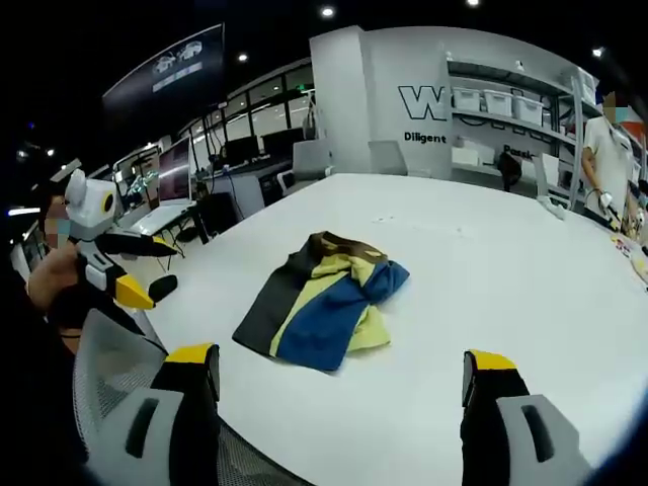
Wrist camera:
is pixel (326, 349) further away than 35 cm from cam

no

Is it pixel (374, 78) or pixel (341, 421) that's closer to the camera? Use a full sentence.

In this photo, of pixel (374, 78) and pixel (341, 421), the one closer to the camera is pixel (341, 421).

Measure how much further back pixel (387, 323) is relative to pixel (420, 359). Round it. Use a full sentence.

Along the optical axis, pixel (387, 323) lies beyond pixel (420, 359) by 6 cm.

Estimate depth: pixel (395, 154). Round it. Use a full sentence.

The camera's distance to pixel (395, 154) comes out to 201 cm.

